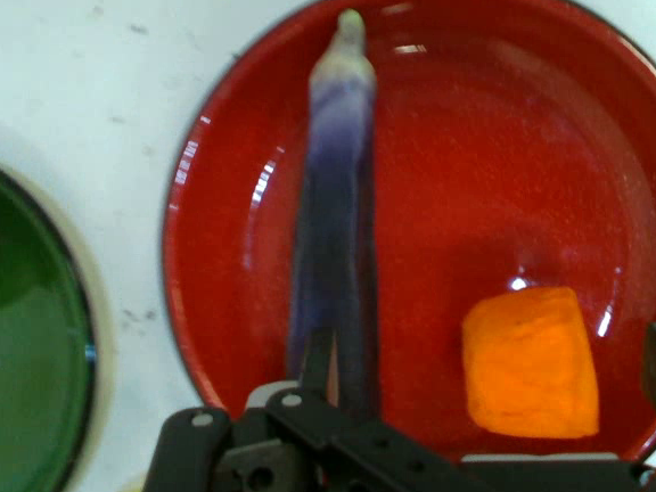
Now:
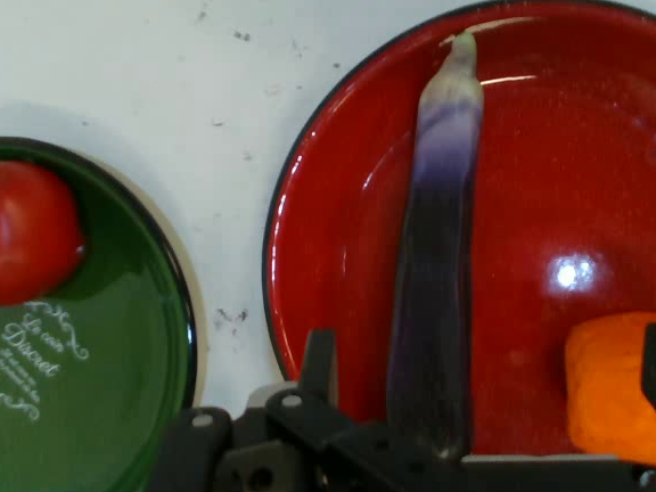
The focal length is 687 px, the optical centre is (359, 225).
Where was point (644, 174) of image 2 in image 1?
[541, 150]
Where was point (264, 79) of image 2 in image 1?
[162, 71]
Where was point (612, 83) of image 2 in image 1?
[504, 60]
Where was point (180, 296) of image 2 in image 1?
[74, 295]
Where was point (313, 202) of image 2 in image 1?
[212, 192]
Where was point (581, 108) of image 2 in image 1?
[477, 87]
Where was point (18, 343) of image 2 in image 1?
out of view
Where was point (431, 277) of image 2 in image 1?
[326, 260]
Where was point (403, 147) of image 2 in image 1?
[304, 134]
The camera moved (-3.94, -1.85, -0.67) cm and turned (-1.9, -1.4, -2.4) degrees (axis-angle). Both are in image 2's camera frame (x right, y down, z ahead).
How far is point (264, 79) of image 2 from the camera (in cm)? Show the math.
Match in image 1: (162, 71)
Lens distortion: small
With the camera's turn undone = (162, 71) rotated by (1.9, 1.4, 2.4) degrees = (186, 40)
Disparity in x = 186 - 264 = -78 px
Pixels from centre = 186 - 359 = -173 px
Depth = (focal length * move right - pixels from centre * move ahead) / disparity = (687 * (-3.94) - (-173) * (-0.67)) / (-78) = (-2706.78 - 115.91) / (-78) = -2822.69 / (-78) = 36.2 cm
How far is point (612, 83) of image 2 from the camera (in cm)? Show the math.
Match in image 1: (504, 60)
Lens distortion: small
With the camera's turn undone = (504, 60) rotated by (1.9, 1.4, 2.4) degrees = (530, 41)
Disparity in x = 530 - 612 = -82 px
Pixels from centre = 530 - 359 = 171 px
Depth = (focal length * move right - pixels from centre * move ahead) / disparity = (687 * (-3.94) - 171 * (-0.67)) / (-82) = (-2706.78 - (-114.57)) / (-82) = -2592.21 / (-82) = 31.6 cm
